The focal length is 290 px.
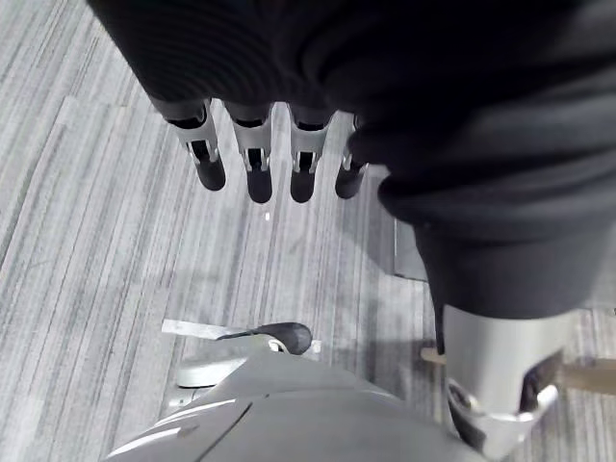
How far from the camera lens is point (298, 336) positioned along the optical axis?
1.756 ft

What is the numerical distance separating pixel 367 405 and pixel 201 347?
45.2 centimetres

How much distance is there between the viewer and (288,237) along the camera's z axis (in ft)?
1.912

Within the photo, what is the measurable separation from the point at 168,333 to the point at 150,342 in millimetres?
31

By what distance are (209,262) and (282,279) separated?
0.141 meters

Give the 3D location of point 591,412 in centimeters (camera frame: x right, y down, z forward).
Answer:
(53.5, 33.5, 55.8)

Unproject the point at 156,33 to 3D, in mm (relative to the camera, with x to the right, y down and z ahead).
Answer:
(-33, -43, 61)

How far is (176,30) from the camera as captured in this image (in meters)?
0.060

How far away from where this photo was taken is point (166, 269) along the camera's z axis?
0.536m

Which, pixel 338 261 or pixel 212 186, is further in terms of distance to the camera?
pixel 338 261

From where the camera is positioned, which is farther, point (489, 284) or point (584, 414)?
point (584, 414)

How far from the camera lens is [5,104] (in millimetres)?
576

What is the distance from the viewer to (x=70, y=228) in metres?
0.530

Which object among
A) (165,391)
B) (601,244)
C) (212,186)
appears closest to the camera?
(601,244)

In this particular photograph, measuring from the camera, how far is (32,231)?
0.519m

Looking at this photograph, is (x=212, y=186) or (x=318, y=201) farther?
(x=318, y=201)

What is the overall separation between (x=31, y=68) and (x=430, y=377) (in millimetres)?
1024

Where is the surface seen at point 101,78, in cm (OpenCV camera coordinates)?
(-45.7, -34.4, 62.1)

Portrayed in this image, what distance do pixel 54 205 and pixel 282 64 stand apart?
66.9cm

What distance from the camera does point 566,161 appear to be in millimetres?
52

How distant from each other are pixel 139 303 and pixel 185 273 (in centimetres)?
9.0

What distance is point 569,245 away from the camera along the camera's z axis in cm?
6.0

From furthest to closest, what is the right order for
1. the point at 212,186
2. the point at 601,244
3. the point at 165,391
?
the point at 165,391
the point at 212,186
the point at 601,244
